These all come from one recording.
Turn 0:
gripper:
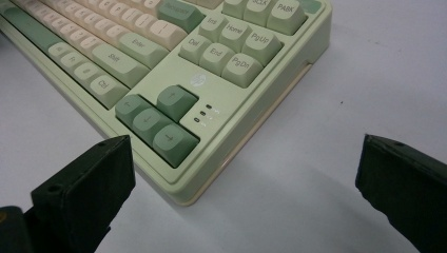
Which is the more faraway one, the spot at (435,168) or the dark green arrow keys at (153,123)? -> the dark green arrow keys at (153,123)
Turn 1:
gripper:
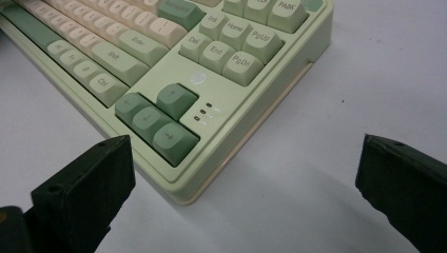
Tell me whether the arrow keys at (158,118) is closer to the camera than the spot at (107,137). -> yes
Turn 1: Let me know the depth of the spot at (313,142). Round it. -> approx. 13cm
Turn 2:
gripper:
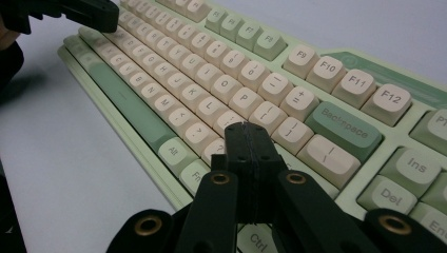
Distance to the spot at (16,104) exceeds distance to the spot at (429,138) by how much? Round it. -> approx. 13cm
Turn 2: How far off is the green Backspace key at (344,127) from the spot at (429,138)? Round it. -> approx. 4cm
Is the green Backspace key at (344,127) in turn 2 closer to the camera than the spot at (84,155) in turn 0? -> no
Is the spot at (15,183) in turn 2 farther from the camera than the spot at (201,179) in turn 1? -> yes
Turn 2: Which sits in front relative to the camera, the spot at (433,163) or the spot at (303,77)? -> the spot at (433,163)
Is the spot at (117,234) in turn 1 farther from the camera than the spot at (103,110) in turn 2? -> no
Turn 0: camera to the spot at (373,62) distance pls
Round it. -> approx. 15cm
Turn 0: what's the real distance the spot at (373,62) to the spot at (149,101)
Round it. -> approx. 15cm
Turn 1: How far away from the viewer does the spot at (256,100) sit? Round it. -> approx. 12cm
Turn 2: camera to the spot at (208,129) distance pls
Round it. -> approx. 15cm
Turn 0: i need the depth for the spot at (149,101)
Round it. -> approx. 14cm
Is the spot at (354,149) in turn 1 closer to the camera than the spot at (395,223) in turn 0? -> no
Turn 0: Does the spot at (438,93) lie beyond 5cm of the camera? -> yes
